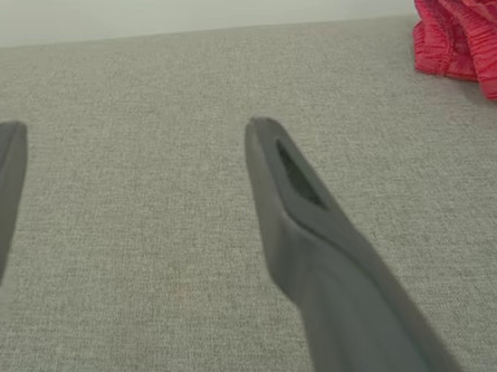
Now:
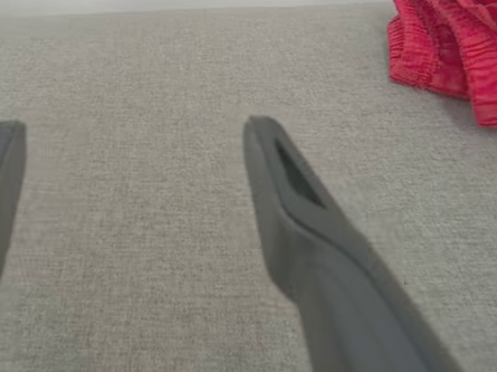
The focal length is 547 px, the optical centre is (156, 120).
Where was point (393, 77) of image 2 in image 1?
[418, 68]
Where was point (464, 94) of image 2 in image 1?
[474, 76]
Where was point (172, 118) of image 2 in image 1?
[239, 104]
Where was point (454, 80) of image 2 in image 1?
[466, 67]
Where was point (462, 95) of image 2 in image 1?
[473, 77]
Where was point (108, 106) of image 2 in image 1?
[187, 97]
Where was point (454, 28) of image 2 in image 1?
[463, 25]
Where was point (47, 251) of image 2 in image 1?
[154, 194]
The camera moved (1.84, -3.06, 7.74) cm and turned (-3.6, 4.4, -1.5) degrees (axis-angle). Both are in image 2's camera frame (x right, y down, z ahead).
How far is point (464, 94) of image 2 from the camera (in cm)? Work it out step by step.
In image 1: (474, 76)
Lens distortion: small
With the camera's turn undone = (474, 76) rotated by (3.6, -4.4, 1.5) degrees = (423, 51)
Shift in y = 51 - 94 = -43 px
Pixels from centre = 51 - 120 = -69 px
Depth = (focal length × move down - pixels from centre × move ahead) / shift = (547 × (-3.06) - (-69) × 7.74) / (-43) = (-1673.82 - (-534.06)) / (-43) = -1139.76 / (-43) = 26.5 cm
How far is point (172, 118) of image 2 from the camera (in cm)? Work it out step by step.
In image 1: (239, 104)
Lens distortion: small
With the camera's turn undone = (239, 104) rotated by (3.6, -4.4, 1.5) degrees = (197, 71)
Shift in y = 71 - 118 = -47 px
Pixels from centre = 71 - 120 = -49 px
Depth = (focal length × move down - pixels from centre × move ahead) / shift = (547 × (-3.06) - (-49) × 7.74) / (-47) = (-1673.82 - (-379.26)) / (-47) = -1294.56 / (-47) = 27.5 cm
